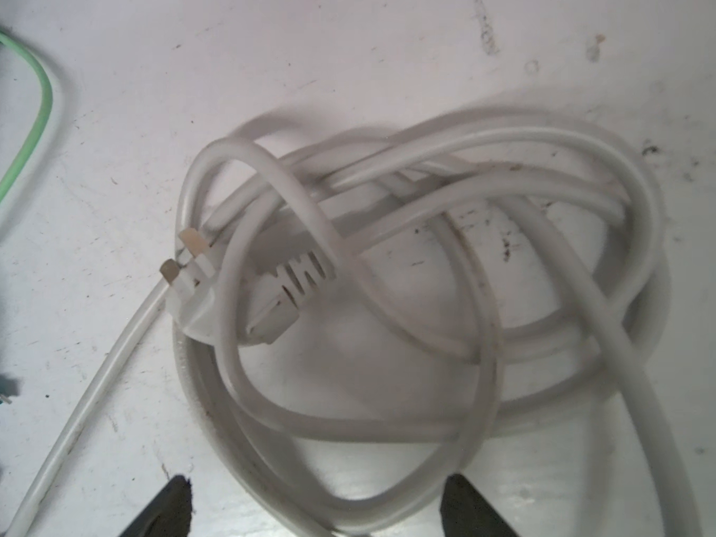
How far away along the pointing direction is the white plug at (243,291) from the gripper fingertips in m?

0.037 m.

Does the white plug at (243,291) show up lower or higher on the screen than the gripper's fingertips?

Higher.

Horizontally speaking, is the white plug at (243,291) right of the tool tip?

No.

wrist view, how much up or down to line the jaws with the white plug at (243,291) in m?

Up by 0.037 m.

